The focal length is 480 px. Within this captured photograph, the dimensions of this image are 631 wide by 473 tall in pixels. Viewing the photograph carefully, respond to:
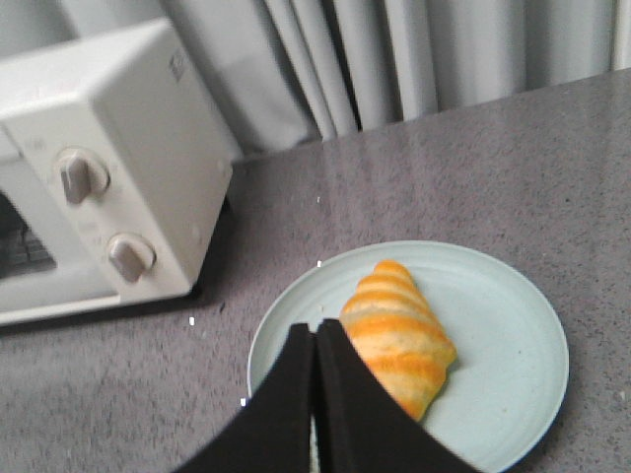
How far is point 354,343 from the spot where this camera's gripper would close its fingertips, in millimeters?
186

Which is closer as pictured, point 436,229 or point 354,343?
point 354,343

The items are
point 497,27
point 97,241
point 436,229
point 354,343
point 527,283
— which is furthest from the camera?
point 497,27

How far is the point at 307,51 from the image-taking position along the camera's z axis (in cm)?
60.7

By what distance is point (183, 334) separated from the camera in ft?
1.336

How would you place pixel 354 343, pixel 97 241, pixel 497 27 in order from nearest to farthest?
pixel 354 343, pixel 97 241, pixel 497 27

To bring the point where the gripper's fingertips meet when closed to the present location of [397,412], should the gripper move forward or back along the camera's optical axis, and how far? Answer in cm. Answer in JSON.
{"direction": "back", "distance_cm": 4.2}

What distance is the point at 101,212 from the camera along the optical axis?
1.165ft

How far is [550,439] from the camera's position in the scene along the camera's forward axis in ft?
0.886

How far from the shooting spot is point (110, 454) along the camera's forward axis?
32.7cm

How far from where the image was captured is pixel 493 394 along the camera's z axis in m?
0.296

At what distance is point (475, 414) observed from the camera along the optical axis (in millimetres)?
288

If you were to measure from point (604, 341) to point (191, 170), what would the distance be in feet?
1.149

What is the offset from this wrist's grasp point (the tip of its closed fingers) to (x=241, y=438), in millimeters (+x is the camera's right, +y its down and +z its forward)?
(-12, -2, -49)

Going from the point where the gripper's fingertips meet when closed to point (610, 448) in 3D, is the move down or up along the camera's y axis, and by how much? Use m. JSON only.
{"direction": "down", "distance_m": 0.087}

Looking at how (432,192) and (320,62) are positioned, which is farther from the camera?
(320,62)

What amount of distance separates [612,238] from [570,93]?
0.282 meters

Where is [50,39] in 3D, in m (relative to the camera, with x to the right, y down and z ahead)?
(-0.336, -0.233, 0.609)

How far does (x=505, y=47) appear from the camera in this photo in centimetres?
60.8

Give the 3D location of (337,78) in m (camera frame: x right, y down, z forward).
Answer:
(0.024, -0.191, 0.623)

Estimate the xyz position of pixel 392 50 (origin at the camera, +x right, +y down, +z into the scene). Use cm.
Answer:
(9.4, -22.5, 62.1)

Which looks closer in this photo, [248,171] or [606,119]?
[606,119]

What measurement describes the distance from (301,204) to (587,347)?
312 millimetres

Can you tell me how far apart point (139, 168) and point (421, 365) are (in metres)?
0.237

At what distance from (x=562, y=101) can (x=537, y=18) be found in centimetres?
11.2

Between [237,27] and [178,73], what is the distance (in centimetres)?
17.8

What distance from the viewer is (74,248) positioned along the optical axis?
1.258 ft
